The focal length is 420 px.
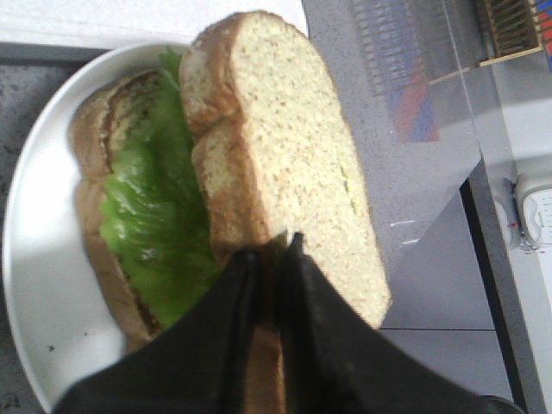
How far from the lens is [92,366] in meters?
0.149

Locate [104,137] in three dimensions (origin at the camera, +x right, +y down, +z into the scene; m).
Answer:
(-0.059, -0.017, 0.147)

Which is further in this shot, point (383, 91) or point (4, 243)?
point (383, 91)

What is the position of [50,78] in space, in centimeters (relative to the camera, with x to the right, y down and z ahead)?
(-8.4, -4.0, 15.8)

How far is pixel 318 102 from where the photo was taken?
0.586ft

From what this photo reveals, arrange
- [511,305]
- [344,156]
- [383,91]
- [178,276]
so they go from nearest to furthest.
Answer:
1. [178,276]
2. [344,156]
3. [383,91]
4. [511,305]

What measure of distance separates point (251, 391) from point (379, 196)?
0.994 ft

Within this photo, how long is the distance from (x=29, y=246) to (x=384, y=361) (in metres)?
0.118

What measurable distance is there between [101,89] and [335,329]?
0.417 feet

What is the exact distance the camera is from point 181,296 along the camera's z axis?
0.488 feet

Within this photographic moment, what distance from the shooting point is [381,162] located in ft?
1.377

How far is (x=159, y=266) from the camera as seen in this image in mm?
148

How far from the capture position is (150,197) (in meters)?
0.150

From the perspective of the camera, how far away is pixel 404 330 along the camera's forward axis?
1.090m

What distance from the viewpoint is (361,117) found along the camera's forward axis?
39.8 cm

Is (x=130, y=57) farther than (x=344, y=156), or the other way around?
(x=344, y=156)

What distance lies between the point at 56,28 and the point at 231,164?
9.3cm

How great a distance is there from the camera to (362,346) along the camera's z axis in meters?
0.073

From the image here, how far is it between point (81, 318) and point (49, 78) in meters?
0.088

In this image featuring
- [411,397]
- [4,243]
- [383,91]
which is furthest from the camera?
[383,91]

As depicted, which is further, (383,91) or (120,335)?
(383,91)

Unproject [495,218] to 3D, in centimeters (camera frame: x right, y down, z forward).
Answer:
(48.7, 6.9, 95.0)

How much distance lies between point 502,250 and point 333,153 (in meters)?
0.931
